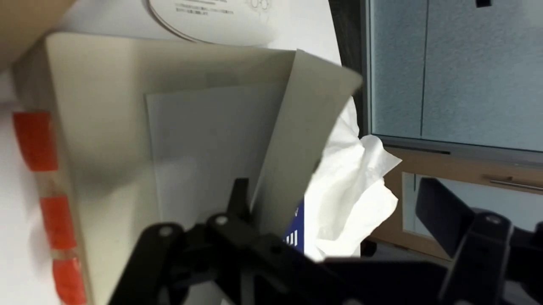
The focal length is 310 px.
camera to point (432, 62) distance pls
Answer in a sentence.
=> Point (432, 62) sits about 197.9cm away.
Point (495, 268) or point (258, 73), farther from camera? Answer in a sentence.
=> My answer is point (258, 73).
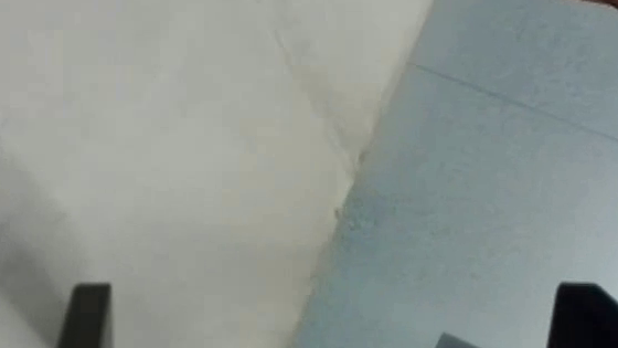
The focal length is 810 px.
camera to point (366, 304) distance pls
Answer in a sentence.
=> Point (366, 304) sits about 196.0cm away.
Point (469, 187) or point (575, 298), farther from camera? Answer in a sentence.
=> My answer is point (469, 187).
